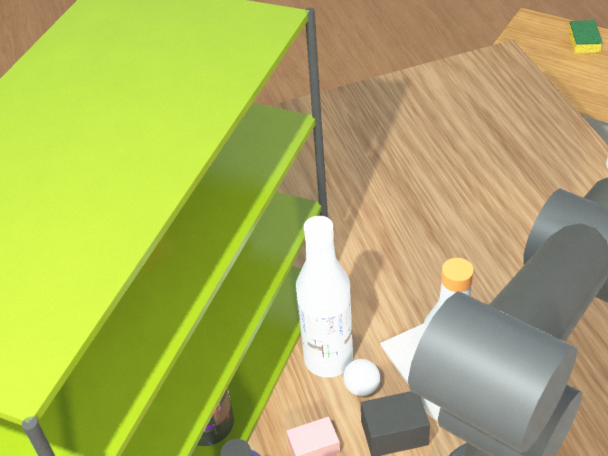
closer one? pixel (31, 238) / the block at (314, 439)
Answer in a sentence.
It looks like pixel (31, 238) is nearer.
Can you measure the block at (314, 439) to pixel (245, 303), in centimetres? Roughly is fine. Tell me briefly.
About 17 centimeters.
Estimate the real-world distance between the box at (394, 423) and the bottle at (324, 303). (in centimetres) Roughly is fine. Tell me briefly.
Close to 15 centimeters.
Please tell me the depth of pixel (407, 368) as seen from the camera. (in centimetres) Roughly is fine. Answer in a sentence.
Its depth is about 109 centimeters.
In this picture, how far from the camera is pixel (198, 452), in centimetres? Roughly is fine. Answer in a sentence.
It's 102 centimeters away.
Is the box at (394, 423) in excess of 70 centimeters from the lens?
yes
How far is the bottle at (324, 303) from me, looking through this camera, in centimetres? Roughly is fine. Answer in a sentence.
It's 99 centimeters away.
